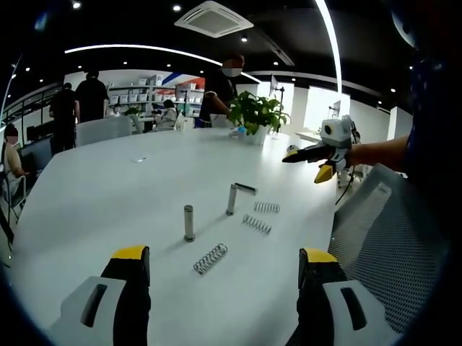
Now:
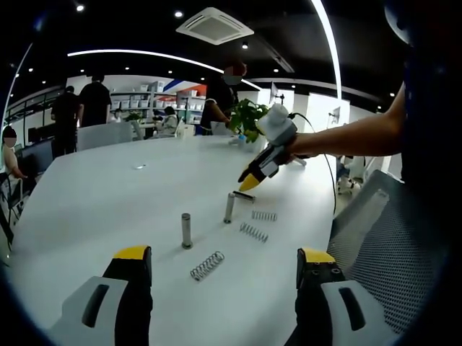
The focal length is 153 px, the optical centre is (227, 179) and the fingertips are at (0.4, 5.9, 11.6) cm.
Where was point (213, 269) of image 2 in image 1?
[216, 262]
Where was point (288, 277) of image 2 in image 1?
[290, 271]
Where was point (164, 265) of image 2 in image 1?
[166, 259]
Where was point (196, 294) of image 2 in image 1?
[199, 288]
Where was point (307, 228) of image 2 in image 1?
[309, 221]
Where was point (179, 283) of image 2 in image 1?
[182, 277]
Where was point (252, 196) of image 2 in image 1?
[254, 188]
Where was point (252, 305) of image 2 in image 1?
[256, 299]
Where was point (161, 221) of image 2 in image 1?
[162, 216]
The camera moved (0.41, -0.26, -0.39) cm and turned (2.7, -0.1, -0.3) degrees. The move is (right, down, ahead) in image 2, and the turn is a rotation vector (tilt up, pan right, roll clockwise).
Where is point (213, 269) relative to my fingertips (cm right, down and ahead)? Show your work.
Match in image 1: (216, 262)
Lens distortion: too large to triangulate
Estimated depth ≈ 17.9 cm
Right of the camera ≈ -2.0 cm
Down from the camera ≈ 12.2 cm
From the fingertips = (right, down, depth) − fingertips = (-2.0, 12.2, 17.9) − (0.4, 5.9, 11.6) = (-2.4, 6.3, 6.3) cm
If I closed now, would that point be between the fingertips? no
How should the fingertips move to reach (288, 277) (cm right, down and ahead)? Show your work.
Match in image 1: (290, 271)
Lens distortion: too large to triangulate
Estimated depth ≈ 17.1 cm
Right of the camera ≈ 8.5 cm
Down from the camera ≈ 13.9 cm
From the fingertips = (right, down, depth) − fingertips = (8.5, 13.9, 17.1) − (0.4, 5.9, 11.6) = (8.1, 8.0, 5.5) cm
If I closed now, would that point be between the fingertips? no
